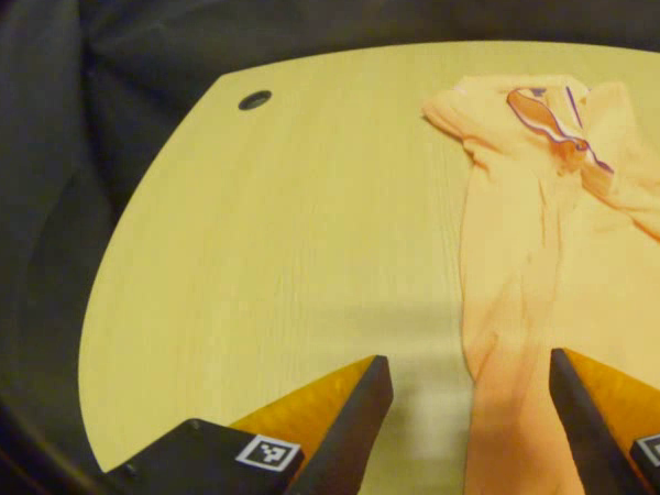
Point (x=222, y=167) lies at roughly 18 inches from the camera.
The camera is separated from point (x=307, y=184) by 15 inches.
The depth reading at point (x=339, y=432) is 4 inches.
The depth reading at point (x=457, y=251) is 11 inches.
